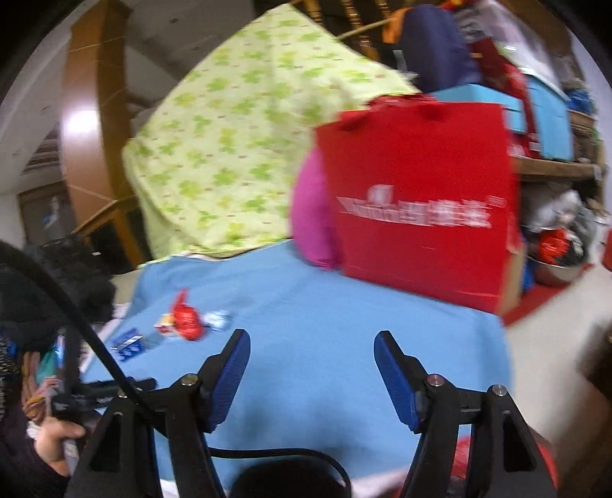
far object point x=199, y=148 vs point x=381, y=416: Point x=199, y=148.
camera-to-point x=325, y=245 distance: 59 centimeters.
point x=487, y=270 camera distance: 29 centimeters.
